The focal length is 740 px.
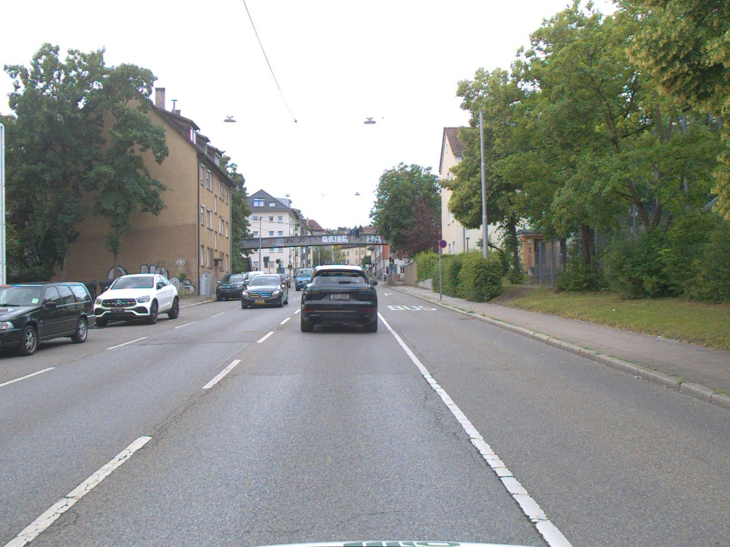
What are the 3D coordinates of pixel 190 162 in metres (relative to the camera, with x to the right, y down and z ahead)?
(-12.33, -7.49, 51.85)

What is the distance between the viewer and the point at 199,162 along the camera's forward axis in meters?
52.6

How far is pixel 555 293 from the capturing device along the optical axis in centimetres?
3048

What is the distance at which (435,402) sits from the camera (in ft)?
28.9

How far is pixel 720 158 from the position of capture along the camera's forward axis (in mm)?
12651

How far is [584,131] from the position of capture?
2446 cm

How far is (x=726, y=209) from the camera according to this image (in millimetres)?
12731

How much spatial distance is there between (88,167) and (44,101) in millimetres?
4667

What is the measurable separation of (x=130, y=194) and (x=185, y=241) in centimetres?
580

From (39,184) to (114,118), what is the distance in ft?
22.2

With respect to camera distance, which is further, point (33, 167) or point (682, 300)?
point (33, 167)

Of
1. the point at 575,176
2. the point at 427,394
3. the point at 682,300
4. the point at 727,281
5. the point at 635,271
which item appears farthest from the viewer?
the point at 575,176

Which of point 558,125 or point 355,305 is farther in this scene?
point 558,125

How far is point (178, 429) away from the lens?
24.0ft

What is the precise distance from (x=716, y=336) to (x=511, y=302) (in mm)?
16018

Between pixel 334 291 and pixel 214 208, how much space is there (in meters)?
42.4

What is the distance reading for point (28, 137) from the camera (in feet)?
150

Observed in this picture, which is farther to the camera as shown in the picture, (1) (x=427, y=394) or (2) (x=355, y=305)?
(2) (x=355, y=305)

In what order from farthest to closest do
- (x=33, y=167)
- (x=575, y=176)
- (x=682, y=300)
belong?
1. (x=33, y=167)
2. (x=575, y=176)
3. (x=682, y=300)

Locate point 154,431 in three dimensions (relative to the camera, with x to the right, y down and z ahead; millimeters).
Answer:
(-2036, 1465, 7149)

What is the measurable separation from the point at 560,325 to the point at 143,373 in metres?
10.7

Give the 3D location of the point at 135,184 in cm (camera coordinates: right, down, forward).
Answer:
(-1459, -539, 4683)

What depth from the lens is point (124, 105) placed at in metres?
48.3
